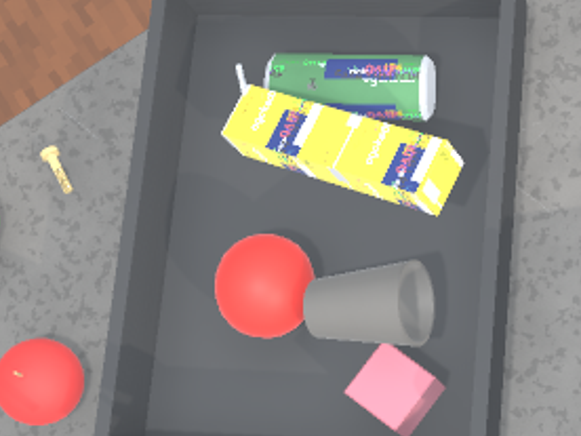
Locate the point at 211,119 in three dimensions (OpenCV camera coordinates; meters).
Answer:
(-0.066, -0.084, 1.230)

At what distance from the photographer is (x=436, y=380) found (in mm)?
1074

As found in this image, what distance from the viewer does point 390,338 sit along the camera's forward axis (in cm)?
105.0

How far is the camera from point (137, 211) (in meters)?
1.144

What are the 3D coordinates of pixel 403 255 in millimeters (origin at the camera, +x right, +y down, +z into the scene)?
(91, 31, 1152)

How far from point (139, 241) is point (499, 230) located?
28.9 cm

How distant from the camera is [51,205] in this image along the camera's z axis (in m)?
1.251

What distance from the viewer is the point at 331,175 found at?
3.596 ft

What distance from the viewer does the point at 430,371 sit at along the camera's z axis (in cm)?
111.9

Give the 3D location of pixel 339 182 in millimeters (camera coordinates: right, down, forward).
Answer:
(38, -28, 1101)

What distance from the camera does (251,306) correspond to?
109.5 centimetres

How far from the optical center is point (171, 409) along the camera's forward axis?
1169 millimetres

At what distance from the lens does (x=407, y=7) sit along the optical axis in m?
1.190
